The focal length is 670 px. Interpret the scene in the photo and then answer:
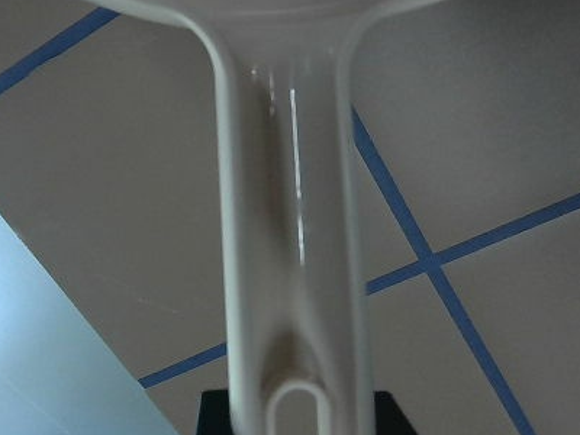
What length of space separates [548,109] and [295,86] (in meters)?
0.285

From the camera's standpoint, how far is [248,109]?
0.145 meters

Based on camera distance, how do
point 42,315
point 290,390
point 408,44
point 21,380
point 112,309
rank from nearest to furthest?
point 290,390
point 408,44
point 112,309
point 42,315
point 21,380

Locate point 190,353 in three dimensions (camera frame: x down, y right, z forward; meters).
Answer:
(0.098, -0.072, 0.486)

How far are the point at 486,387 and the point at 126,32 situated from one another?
33.8 centimetres

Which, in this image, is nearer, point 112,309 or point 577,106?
point 577,106

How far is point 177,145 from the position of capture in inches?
16.19

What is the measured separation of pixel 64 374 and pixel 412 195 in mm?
1293

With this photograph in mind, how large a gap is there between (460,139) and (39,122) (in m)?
0.256

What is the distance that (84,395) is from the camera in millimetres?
1534

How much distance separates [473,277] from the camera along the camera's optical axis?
443mm

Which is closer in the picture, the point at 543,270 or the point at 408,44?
the point at 408,44

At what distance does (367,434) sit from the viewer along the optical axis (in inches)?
5.28

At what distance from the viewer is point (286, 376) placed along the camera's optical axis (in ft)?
0.454

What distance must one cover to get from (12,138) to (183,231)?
124 mm

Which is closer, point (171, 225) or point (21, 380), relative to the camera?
point (171, 225)

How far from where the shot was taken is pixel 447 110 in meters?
0.392

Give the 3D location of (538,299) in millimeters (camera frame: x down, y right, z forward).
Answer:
(53, 160, 447)

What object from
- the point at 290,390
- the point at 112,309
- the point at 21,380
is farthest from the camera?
the point at 21,380

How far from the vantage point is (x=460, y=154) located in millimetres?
404

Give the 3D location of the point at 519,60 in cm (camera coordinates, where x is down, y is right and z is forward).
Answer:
(-8.7, 12.6, 37.6)

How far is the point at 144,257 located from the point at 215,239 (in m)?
0.052

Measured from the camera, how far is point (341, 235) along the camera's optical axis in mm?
141
